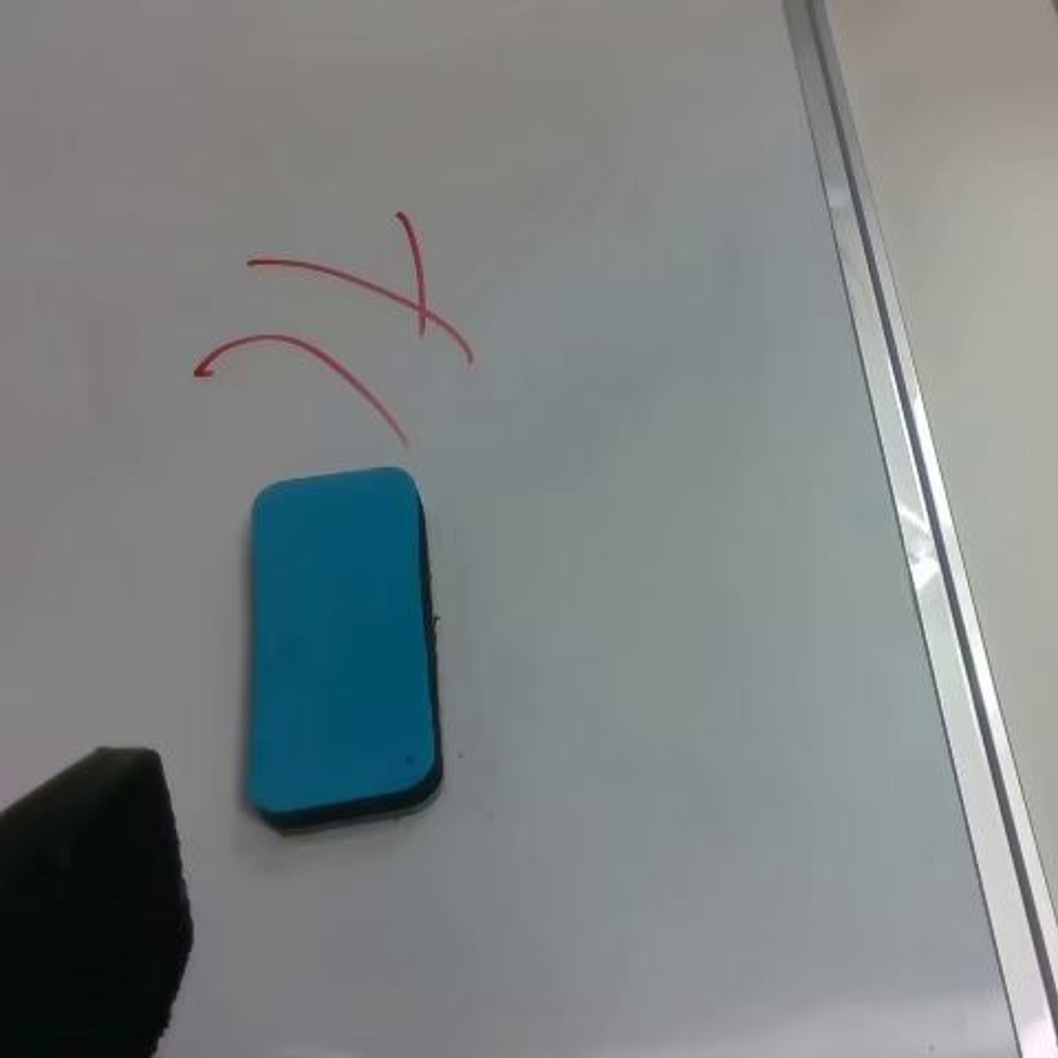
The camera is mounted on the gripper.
**I'm curious how wide the eraser is. No need to be exact.**
around 2 inches

**Which one is more in the foreground, the eraser or the notes?**
the eraser

